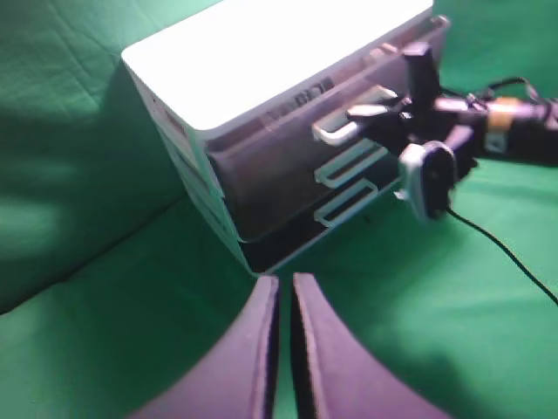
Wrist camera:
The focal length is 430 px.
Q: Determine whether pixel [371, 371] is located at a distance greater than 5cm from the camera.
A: Yes
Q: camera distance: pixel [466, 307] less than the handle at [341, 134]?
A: No
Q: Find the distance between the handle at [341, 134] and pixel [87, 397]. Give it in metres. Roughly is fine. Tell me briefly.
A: The real-world distance between the handle at [341, 134] and pixel [87, 397] is approximately 0.47m.
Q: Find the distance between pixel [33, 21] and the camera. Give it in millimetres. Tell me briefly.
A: Pixel [33, 21] lies at roughly 505mm from the camera.
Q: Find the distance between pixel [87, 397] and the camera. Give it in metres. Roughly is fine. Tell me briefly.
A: Along the camera's viewing axis, pixel [87, 397] is 0.57m out.
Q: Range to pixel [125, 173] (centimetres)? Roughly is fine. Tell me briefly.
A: Along the camera's viewing axis, pixel [125, 173] is 68cm out.
